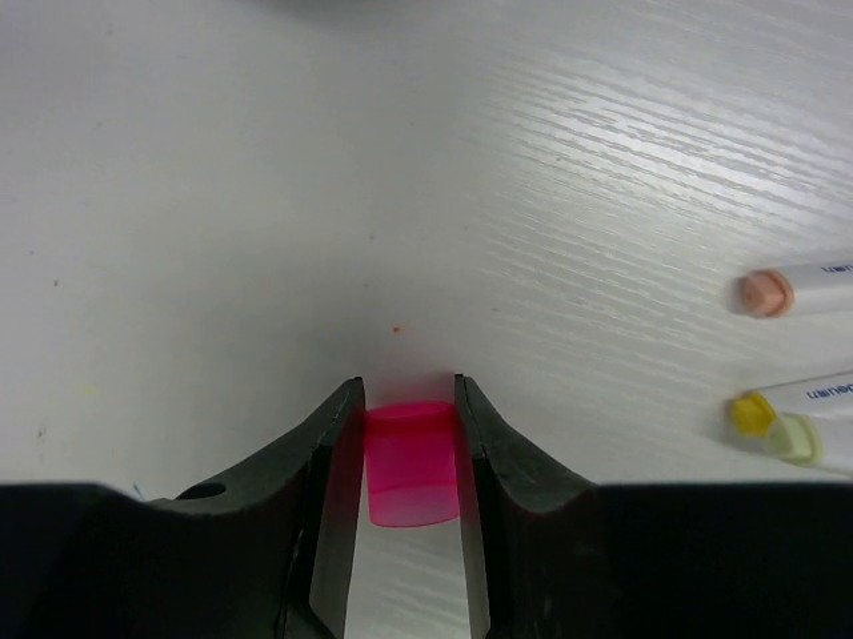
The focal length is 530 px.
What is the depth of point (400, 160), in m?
0.144
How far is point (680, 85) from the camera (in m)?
0.136
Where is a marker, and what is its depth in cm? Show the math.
Position in the image: (804, 289)
Opposite edges: (795, 267), (799, 313)
Size in the image = √((799 - 795)² + (313 - 267)²) = 46 px
Physical size ≈ 1.2 cm
Distance from the camera = focal length · physical size / size in the image = 530 · 1.2 / 46 = 13.8 cm
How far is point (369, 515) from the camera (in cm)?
15.3
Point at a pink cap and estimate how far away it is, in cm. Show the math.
Position in the image: (409, 438)
Opposite edges: (409, 404), (414, 525)
Size in the image = √((414 - 409)² + (525 - 404)²) = 121 px
Physical size ≈ 3.6 cm
Distance from the camera = focal length · physical size / size in the image = 530 · 3.6 / 121 = 15.8 cm
